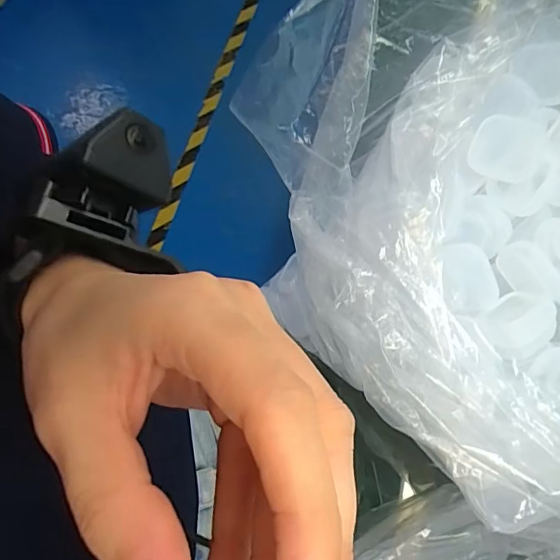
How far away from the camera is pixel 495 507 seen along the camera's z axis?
0.284 metres

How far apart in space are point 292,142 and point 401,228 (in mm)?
112

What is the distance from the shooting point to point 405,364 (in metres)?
0.283

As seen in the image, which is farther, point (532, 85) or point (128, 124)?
point (532, 85)

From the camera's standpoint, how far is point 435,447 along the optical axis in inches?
11.72

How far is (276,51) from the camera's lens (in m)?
0.309

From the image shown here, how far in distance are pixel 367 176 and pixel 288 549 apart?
0.312 m

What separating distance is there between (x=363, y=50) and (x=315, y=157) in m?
0.087

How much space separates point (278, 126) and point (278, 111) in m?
0.012

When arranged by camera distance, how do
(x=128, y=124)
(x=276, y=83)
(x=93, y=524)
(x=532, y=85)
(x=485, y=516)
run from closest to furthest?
(x=93, y=524) → (x=128, y=124) → (x=485, y=516) → (x=276, y=83) → (x=532, y=85)

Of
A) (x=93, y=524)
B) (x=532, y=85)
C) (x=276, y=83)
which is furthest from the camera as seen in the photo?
(x=532, y=85)

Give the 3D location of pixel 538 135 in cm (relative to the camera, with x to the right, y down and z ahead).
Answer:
(20.1, -11.2, 33.6)

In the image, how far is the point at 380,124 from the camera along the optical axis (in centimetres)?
37.2

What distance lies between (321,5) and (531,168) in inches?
7.59

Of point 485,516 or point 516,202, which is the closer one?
point 485,516

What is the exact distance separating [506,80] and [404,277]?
19.5 cm

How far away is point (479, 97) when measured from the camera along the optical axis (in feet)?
1.111

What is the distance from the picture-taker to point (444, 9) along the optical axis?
0.334 meters

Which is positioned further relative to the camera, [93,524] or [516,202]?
[516,202]

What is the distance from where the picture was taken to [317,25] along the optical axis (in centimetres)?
31.9

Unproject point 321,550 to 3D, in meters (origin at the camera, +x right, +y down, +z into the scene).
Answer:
(0.009, 0.049, 0.087)

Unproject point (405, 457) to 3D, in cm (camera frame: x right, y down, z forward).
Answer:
(19.6, 26.6, 69.6)

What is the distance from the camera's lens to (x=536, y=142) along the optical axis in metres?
0.337
